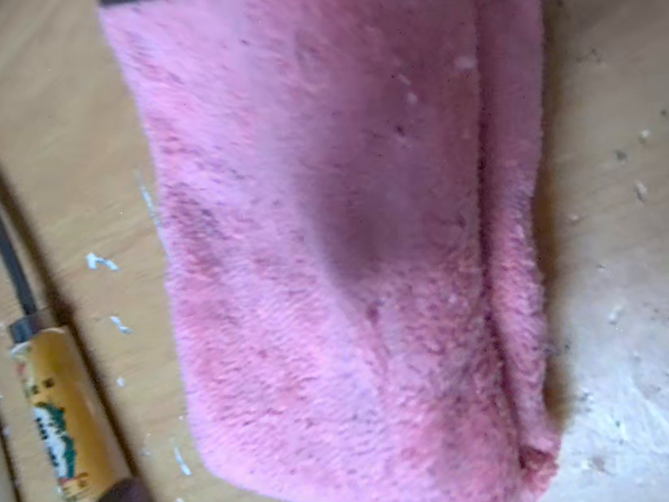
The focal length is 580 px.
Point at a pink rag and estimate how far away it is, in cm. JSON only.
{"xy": [331, 54], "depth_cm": 10.9}
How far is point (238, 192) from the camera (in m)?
0.13
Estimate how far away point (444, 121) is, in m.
0.12
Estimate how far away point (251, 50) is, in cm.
11.4
